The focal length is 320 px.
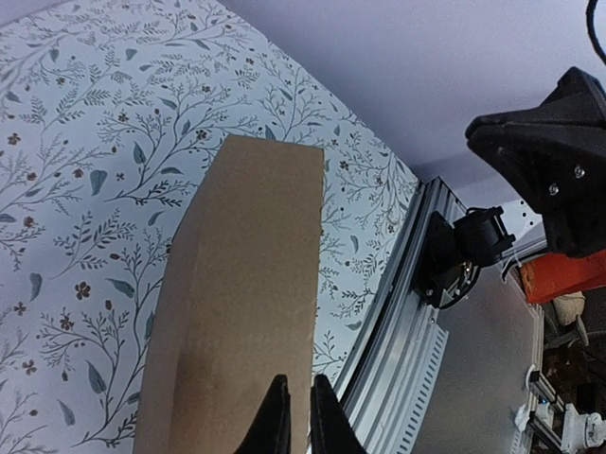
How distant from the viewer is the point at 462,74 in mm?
514

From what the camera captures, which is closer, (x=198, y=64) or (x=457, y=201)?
(x=198, y=64)

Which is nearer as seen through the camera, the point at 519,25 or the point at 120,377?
the point at 120,377

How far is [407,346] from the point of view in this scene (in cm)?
42.9

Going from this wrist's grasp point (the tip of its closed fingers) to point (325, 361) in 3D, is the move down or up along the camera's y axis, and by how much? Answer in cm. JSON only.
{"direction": "down", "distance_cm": 11.2}

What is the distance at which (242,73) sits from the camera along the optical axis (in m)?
0.493

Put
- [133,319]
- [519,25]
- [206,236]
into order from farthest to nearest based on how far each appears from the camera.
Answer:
1. [519,25]
2. [133,319]
3. [206,236]

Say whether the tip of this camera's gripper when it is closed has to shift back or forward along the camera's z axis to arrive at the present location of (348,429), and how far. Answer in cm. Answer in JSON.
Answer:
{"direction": "back", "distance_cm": 2.9}

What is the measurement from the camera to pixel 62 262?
0.253 meters

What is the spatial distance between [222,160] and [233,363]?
10.7 cm

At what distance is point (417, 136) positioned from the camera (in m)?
0.646

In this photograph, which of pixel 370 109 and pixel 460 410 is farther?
pixel 370 109

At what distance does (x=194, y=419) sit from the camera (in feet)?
0.368

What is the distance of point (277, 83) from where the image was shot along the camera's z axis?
526 millimetres

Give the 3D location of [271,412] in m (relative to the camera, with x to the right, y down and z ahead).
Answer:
(-0.007, 0.047, 0.070)

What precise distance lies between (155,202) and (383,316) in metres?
0.331

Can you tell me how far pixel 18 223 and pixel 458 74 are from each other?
27.68 inches

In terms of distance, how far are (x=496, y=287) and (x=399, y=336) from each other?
37.4 centimetres

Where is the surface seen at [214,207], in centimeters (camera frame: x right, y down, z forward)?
(-4.3, -0.7, 16.0)

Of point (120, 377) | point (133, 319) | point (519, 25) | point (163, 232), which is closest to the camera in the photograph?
point (120, 377)

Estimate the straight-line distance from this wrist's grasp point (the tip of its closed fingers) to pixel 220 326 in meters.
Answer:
0.055

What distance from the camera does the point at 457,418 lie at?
42.1cm

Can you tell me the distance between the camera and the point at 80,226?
0.276 metres

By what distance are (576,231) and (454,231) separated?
368 millimetres

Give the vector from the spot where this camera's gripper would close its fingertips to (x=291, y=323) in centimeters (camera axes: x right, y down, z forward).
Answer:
(-0.4, -0.6, 5.0)

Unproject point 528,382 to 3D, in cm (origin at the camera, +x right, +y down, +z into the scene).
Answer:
(54.9, 38.5, 57.6)

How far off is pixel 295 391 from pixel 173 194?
28.0 cm
